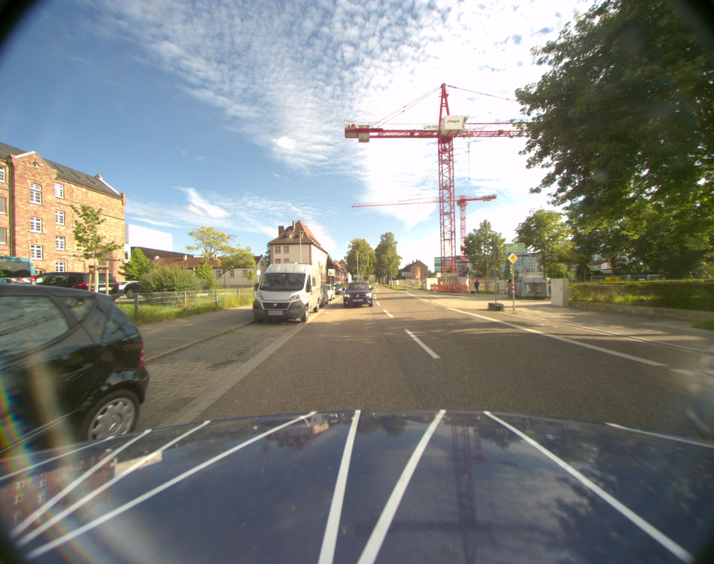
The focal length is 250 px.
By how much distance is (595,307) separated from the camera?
455 inches

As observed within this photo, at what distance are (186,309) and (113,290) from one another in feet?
14.7

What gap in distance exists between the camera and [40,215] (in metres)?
34.4

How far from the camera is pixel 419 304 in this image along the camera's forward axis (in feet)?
55.6

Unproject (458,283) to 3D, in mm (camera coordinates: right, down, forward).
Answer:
(13579, -217, 33949)

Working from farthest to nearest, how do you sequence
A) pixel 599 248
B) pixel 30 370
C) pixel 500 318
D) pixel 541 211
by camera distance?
pixel 599 248 > pixel 541 211 > pixel 500 318 > pixel 30 370

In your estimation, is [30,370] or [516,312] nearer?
[30,370]

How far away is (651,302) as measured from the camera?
9520 millimetres

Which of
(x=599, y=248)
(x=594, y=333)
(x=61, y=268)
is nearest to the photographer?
(x=594, y=333)

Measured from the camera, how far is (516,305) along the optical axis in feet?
47.8

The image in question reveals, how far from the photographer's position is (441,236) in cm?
4442

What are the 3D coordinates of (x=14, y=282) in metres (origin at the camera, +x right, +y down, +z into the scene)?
(-13.78, -0.08, 10.05)

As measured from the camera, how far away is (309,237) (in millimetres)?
65830

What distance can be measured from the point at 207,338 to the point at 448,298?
19812 millimetres

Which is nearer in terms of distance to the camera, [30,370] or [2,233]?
[30,370]

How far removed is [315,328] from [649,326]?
36.6ft

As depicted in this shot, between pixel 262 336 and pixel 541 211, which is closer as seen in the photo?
pixel 262 336

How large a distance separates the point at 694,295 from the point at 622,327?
2.63m

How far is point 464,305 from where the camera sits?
604 inches

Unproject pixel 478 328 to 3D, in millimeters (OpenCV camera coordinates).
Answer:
(3847, 1396, 8021)

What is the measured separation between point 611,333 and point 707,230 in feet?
16.0

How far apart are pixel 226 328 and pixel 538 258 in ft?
82.6

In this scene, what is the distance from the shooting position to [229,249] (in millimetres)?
16039
